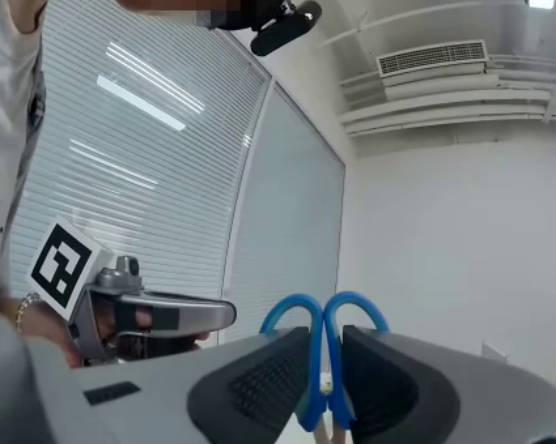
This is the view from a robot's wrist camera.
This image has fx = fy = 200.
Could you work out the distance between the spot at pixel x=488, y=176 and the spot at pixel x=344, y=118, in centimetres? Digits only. 142.4
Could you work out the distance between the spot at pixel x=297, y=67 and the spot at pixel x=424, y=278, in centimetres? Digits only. 191.2
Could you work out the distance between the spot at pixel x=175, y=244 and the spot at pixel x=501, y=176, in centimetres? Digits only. 230.9
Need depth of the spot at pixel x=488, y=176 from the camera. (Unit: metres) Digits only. 1.088
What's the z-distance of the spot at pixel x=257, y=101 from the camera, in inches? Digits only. 39.0
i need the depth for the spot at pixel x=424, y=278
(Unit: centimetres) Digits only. 127.5
